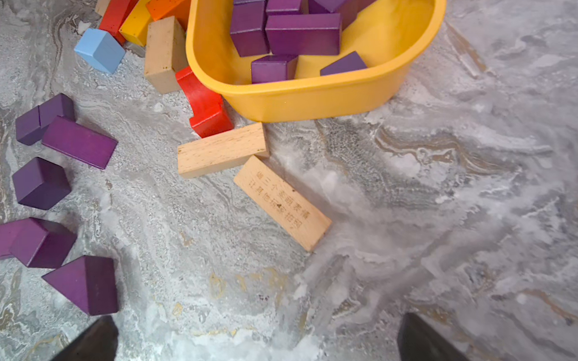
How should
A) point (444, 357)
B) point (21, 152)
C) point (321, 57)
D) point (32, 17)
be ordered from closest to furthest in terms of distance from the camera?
point (444, 357), point (321, 57), point (21, 152), point (32, 17)

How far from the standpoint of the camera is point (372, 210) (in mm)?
208

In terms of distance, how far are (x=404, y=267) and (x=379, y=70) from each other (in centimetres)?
11.5

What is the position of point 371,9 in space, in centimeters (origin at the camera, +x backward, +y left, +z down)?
(-25.3, -6.9, -13.8)

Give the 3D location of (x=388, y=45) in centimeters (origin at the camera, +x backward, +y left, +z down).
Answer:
(-23.9, -7.8, -10.3)

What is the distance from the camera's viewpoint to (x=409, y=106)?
0.742 ft

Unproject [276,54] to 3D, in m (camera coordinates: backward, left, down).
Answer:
(-0.252, 0.012, -0.106)

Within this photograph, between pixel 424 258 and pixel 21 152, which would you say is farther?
pixel 21 152

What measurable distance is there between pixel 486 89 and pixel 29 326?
1.307 ft

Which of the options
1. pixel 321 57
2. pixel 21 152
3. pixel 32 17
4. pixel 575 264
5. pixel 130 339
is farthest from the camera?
pixel 32 17

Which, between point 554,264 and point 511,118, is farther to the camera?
point 511,118

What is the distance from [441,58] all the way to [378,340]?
19.5 cm

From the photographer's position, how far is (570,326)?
0.582ft

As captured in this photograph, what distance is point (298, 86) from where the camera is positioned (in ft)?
0.554

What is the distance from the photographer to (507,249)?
191 mm

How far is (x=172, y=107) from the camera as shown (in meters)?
0.261

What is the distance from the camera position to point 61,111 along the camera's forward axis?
26.3cm

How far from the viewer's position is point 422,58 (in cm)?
23.6

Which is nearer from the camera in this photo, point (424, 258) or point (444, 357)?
point (444, 357)

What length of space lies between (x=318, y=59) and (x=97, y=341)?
0.233m

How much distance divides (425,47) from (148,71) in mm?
215

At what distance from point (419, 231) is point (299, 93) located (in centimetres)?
11.4

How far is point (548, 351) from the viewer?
0.175m
